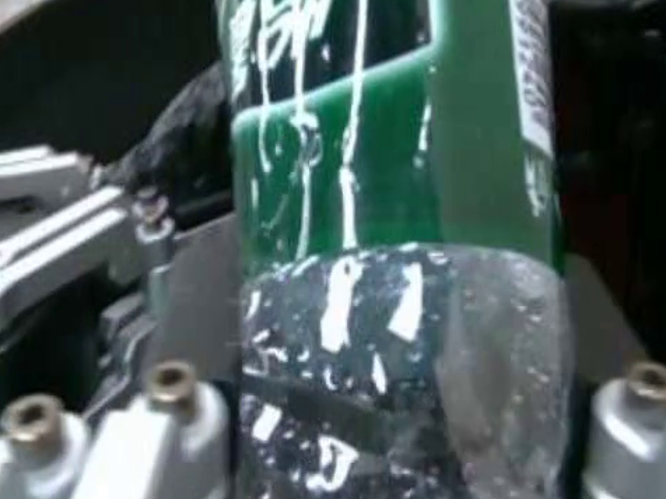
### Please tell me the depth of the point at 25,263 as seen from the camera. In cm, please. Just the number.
15.3

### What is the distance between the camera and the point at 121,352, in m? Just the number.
0.173

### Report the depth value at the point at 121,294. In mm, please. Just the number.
176

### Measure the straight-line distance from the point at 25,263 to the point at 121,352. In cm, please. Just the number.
3.1

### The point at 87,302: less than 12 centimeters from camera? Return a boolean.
False

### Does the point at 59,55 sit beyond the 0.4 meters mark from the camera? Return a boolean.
True

